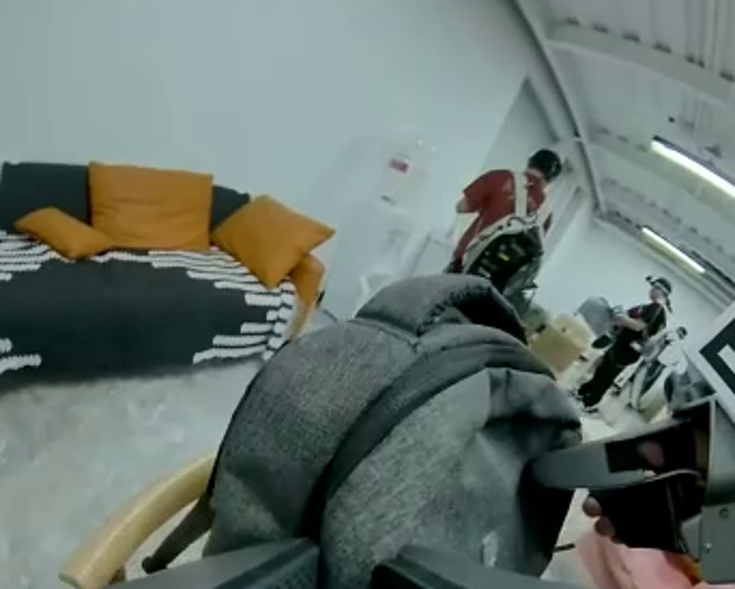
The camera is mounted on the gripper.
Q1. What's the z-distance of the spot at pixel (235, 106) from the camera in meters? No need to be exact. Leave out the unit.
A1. 1.6

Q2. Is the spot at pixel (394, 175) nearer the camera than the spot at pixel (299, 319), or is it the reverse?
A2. spot at pixel (299, 319)

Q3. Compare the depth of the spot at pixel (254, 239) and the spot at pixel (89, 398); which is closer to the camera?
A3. spot at pixel (89, 398)

